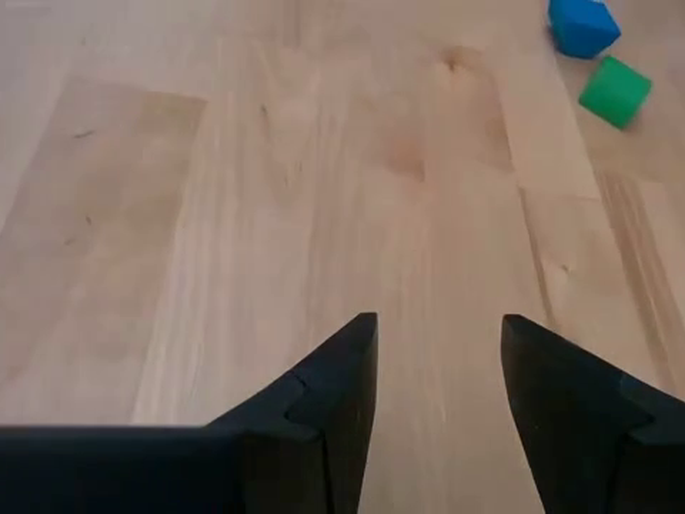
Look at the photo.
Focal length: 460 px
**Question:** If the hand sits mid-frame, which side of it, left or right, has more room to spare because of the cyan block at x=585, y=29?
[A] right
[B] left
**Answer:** B

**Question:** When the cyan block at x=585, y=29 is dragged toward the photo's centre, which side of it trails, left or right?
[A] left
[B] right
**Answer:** B

